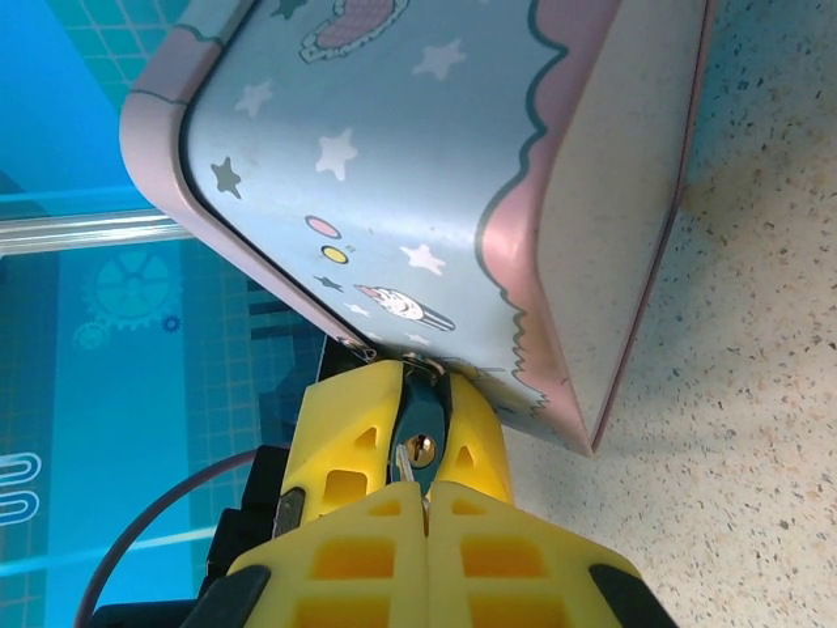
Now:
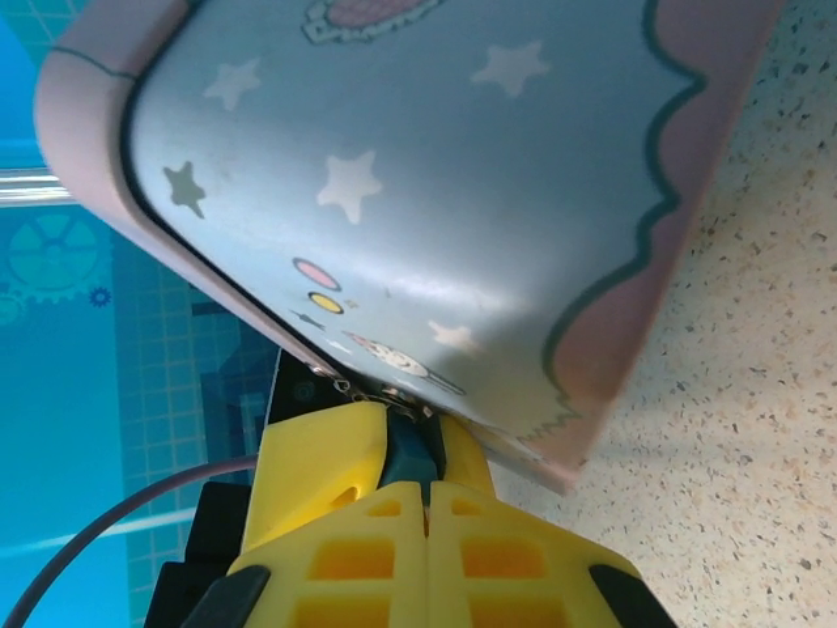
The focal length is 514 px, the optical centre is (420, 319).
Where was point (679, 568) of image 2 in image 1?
[686, 547]
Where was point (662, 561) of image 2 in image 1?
[672, 543]
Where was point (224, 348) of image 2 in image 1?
[280, 369]
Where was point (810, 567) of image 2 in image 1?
[787, 526]
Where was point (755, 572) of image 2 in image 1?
[746, 539]
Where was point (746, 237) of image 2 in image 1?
[715, 231]
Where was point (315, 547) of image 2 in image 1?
on the gripper
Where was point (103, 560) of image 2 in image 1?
[171, 566]
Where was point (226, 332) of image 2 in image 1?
[282, 355]
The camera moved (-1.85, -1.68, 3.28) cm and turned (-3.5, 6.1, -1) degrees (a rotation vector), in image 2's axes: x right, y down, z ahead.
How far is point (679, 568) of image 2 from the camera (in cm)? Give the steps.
Match in image 1: (686, 547)
Lens distortion: small
Without the rotation = (686, 547) rotated by (3.5, -6.1, 1) degrees = (611, 505)
Disparity in x = 611 - 679 = -68 px
Pixels from centre = 611 - 420 = 191 px
Depth = (focal length · move right - pixels from centre · move ahead) / disparity = (514 · (-1.85) - 191 · 3.28) / (-68) = (-950.9 - 626.48) / (-68) = -1577.38 / (-68) = 23.2 cm
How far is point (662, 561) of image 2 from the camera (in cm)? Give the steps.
Match in image 1: (672, 543)
Lens distortion: small
Without the rotation = (672, 543) rotated by (3.5, -6.1, 1) degrees = (599, 501)
Disparity in x = 599 - 662 = -63 px
Pixels from centre = 599 - 420 = 179 px
Depth = (focal length · move right - pixels from centre · move ahead) / disparity = (514 · (-1.85) - 179 · 3.28) / (-63) = (-950.9 - 587.12) / (-63) = -1538.02 / (-63) = 24.4 cm
